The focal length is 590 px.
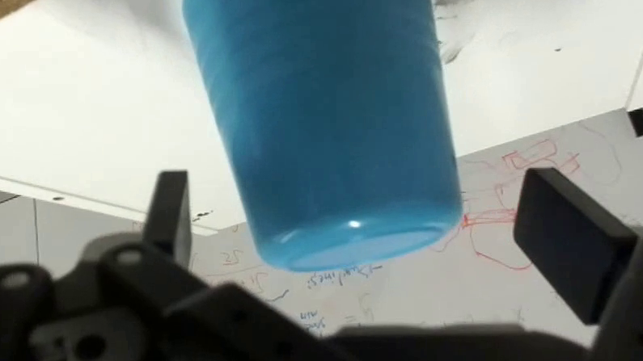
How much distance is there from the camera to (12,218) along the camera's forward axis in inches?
58.23

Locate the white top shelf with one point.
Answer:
(81,94)

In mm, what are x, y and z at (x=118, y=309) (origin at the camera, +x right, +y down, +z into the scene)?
(-35, 22, 100)

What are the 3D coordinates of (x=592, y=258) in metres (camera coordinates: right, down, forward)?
(0.057, 0.017, 0.133)

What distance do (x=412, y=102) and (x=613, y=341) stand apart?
0.083 metres

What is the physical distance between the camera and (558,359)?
0.308ft

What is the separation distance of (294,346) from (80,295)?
0.044 m

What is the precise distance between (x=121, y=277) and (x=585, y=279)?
0.099m

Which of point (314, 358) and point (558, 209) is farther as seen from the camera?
point (558, 209)

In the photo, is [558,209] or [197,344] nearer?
[197,344]

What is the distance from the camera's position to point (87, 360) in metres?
0.099

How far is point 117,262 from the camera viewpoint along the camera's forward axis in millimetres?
104

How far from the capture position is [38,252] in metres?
1.441

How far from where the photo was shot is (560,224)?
0.145m

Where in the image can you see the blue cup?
(332, 86)

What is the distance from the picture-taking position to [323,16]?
0.503 feet

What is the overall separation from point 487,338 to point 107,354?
0.208ft

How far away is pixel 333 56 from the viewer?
5.97 inches

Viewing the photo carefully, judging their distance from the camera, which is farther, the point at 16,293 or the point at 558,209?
the point at 558,209
